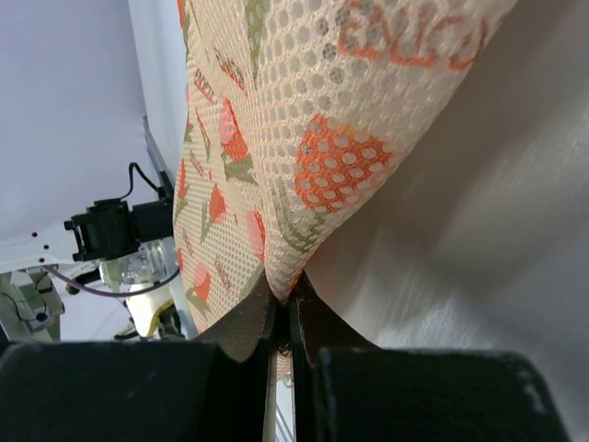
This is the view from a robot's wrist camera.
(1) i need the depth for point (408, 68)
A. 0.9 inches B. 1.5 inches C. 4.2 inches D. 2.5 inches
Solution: D
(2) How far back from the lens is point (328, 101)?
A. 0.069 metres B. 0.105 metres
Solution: A
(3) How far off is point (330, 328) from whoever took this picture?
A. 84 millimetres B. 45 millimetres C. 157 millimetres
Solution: A
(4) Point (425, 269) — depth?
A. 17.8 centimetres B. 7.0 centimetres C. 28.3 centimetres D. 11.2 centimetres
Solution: D
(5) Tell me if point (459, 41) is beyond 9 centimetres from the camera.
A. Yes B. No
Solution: B
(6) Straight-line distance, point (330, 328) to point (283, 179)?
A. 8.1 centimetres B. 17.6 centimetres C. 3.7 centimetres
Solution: C
